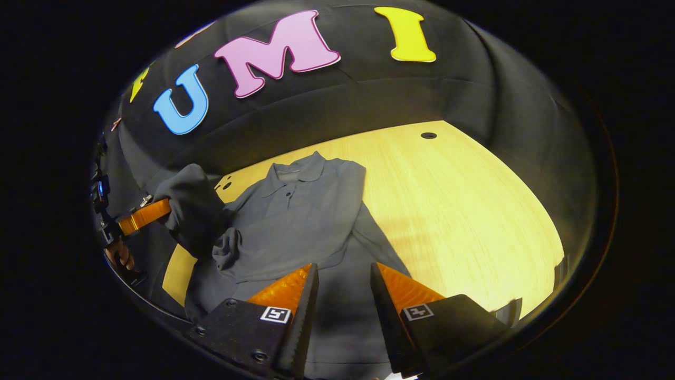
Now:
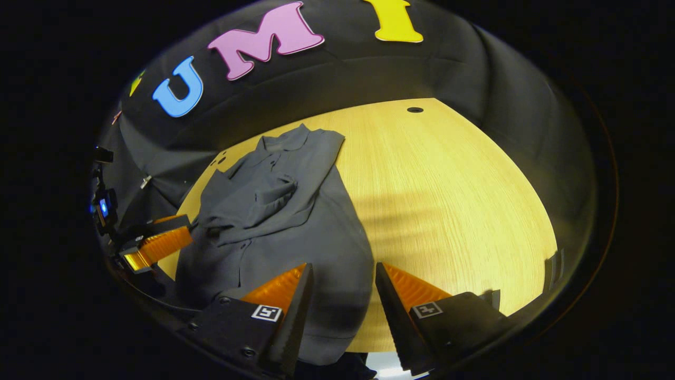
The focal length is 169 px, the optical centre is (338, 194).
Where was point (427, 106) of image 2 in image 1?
[439, 130]
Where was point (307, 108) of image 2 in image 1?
[319, 133]
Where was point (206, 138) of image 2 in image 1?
[211, 160]
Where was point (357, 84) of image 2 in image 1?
[371, 109]
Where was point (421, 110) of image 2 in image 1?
[434, 135]
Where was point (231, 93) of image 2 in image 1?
[239, 112]
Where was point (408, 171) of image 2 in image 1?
[438, 205]
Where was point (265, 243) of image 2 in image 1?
hidden
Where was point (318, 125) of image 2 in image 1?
[333, 153]
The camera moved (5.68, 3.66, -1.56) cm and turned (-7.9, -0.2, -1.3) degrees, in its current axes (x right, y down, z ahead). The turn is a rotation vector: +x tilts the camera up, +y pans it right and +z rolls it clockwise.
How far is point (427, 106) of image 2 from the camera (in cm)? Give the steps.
Match in image 1: (439, 130)
Lens distortion: too large to triangulate
Estimated depth ~ 44.9 cm
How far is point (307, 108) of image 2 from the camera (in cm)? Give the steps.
Match in image 1: (319, 133)
Lens distortion: too large to triangulate
Estimated depth ~ 57.5 cm
